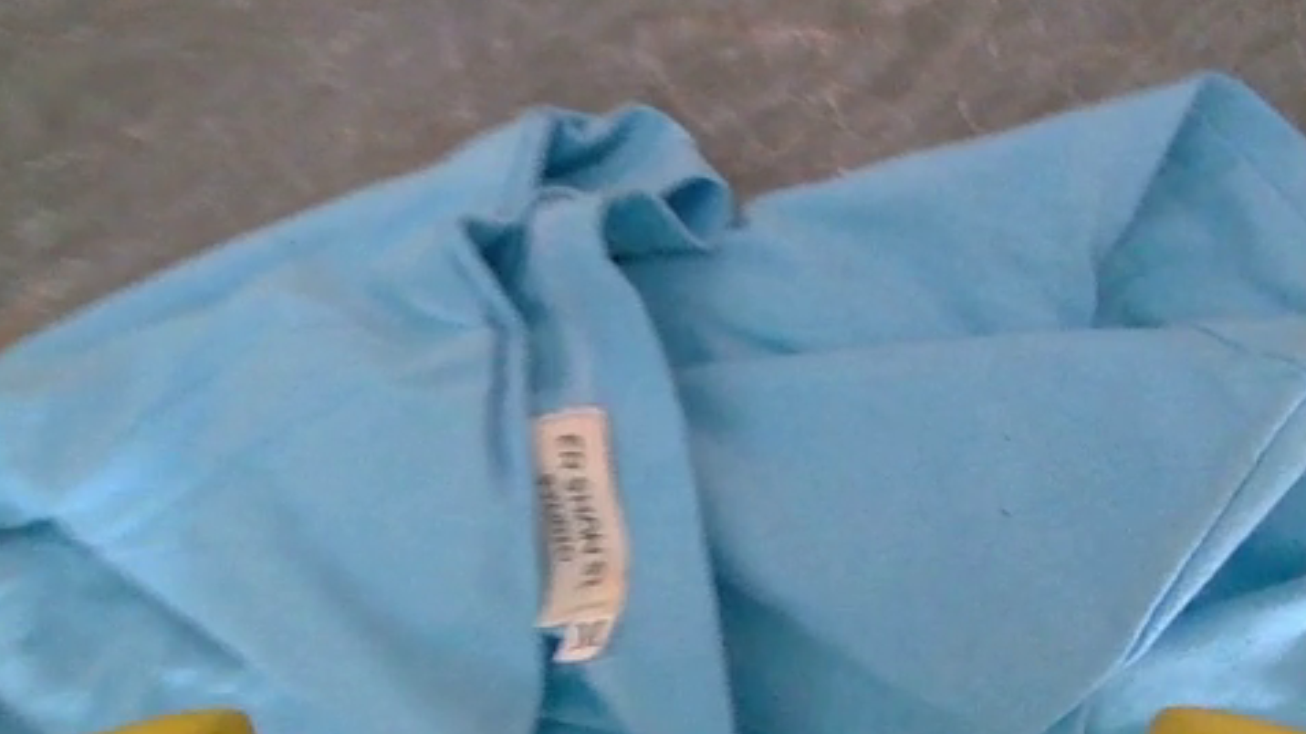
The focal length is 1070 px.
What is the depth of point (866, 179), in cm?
22.1
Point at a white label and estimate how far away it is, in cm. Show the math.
Location: (579, 488)
Endpoints: (578, 409), (585, 658)
Apparent size = sqrt((585 - 578)**2 + (658 - 409)**2) = 249 px
Physical size ~ 4.4 cm
Distance = focal length * physical size / apparent size = 1070 * 4.4 / 249 = 18.9 cm
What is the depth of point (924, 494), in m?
0.187
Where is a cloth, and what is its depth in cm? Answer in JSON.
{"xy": [1052, 431], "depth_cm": 18.1}
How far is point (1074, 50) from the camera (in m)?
0.217
